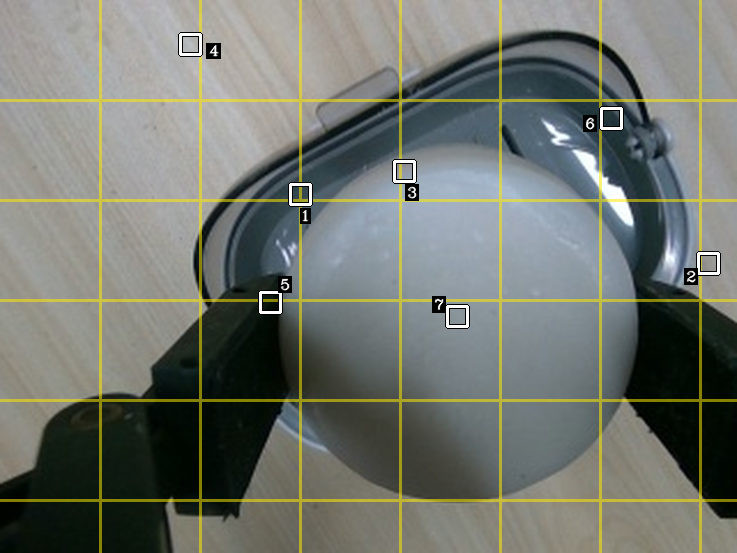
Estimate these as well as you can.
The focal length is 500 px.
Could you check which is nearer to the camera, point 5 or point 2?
point 5
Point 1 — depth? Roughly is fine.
roughly 16 cm
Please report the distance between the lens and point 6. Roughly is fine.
roughly 15 cm
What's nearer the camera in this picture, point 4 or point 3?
point 3
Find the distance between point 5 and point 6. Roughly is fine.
roughly 12 cm
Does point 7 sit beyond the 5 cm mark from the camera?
yes
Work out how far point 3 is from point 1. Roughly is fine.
roughly 9 cm
